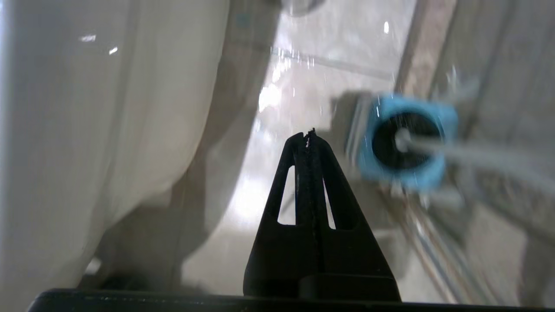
The 3D distance between the holder at (408, 177) and the point at (499, 38) comes to 12.0 inches.
In this image, the depth of the point at (125, 251) is roughly 22.3 inches.
The point at (507, 20) lies at a distance from the point at (319, 82) of about 12.1 inches.
Seen from the camera, of the point at (456, 27) and the holder at (408, 177) the further one is the point at (456, 27).
The range from the camera to the point at (493, 59) is 17.7 inches.
Measured from the camera, the point at (319, 82) is 20.2 inches away.
